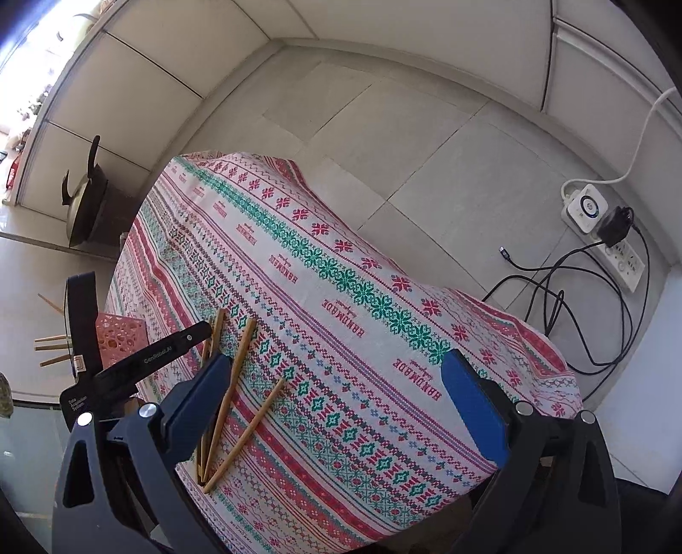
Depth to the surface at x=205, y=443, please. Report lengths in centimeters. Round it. 24 cm
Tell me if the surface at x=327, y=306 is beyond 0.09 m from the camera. yes
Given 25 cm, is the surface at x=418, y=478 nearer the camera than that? yes
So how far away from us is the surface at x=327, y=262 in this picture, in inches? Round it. 8 in
